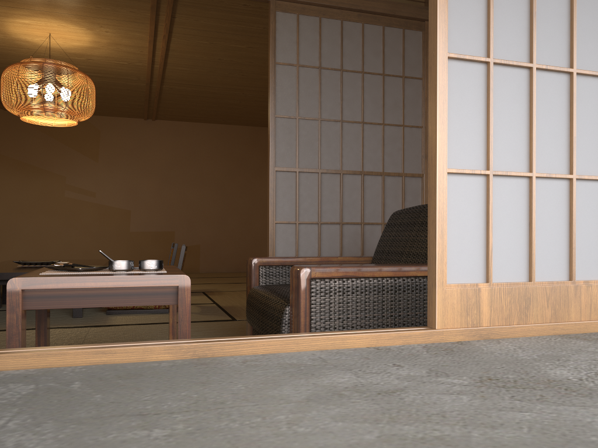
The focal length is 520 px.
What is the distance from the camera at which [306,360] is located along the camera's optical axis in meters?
1.06

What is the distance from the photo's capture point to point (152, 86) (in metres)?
6.52

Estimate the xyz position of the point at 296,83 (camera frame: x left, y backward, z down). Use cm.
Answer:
(1, -291, -85)

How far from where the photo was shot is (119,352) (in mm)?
1035

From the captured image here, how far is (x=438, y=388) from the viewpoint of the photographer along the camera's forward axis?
87 centimetres

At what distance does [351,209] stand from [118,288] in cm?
223

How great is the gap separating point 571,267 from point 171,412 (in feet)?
3.73

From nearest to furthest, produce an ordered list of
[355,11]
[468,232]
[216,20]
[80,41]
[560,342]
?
[560,342], [355,11], [468,232], [216,20], [80,41]

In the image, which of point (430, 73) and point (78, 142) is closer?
point (430, 73)

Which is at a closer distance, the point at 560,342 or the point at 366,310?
the point at 560,342

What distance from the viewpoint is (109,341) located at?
3.05m

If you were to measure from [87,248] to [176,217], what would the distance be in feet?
4.70

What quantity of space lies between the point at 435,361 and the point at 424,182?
2.21 meters

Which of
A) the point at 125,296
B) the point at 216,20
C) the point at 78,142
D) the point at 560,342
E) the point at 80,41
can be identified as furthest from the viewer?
the point at 78,142

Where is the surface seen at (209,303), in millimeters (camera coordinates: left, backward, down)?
(824, -4762, 638)

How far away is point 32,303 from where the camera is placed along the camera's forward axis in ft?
5.19

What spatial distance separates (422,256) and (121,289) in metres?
1.17

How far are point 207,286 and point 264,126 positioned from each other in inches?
141

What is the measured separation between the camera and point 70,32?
4.79 meters

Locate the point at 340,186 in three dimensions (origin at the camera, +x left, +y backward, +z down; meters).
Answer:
(-0.24, -2.99, -0.28)

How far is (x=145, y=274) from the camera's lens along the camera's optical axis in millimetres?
1692

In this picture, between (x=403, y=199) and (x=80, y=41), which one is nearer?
(x=403, y=199)

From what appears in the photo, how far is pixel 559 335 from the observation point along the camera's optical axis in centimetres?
135
